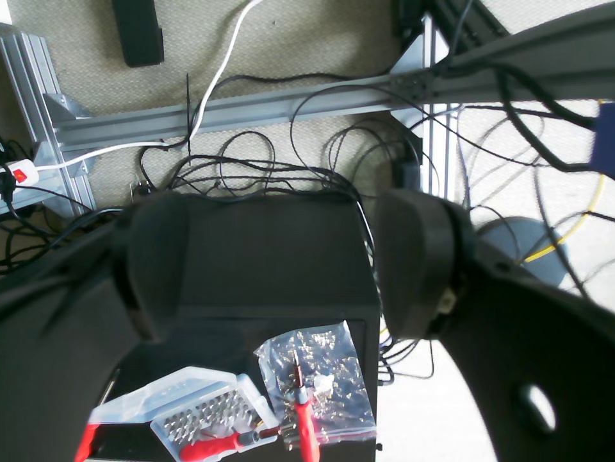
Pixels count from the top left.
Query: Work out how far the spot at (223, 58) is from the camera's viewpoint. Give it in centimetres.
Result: 45.6 cm
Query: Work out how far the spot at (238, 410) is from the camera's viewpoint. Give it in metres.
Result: 0.349 m
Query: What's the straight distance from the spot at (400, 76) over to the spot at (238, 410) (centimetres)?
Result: 42.9 cm
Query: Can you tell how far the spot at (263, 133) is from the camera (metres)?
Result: 0.497 m
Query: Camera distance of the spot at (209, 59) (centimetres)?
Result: 45.7 cm
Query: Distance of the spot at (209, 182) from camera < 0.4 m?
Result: Nope
